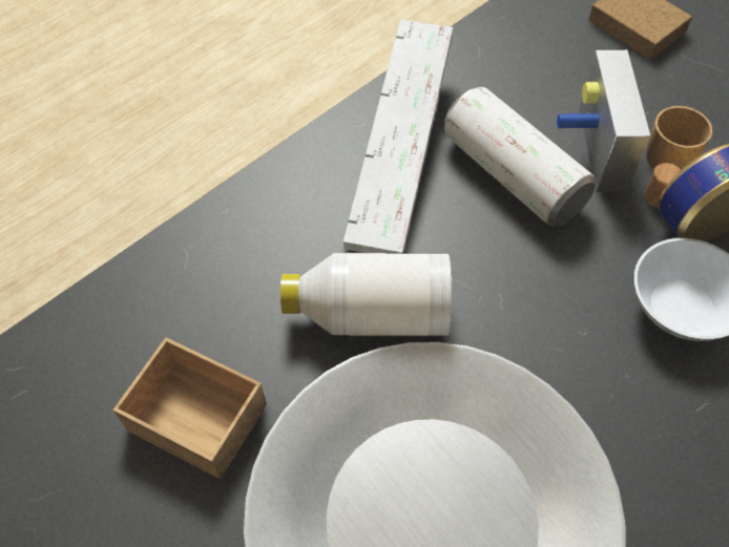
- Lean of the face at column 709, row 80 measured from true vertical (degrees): 90
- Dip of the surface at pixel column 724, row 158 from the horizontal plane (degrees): 9
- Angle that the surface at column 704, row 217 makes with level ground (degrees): 90
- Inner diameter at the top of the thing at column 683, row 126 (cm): 4.4
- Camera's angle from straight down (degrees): 33
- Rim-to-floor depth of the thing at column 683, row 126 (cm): 3.7
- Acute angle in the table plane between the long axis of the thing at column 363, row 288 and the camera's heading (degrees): 88
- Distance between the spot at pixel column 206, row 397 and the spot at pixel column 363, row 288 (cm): 14.1
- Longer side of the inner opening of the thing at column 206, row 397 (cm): 7.5
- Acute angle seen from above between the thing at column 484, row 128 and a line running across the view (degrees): 52
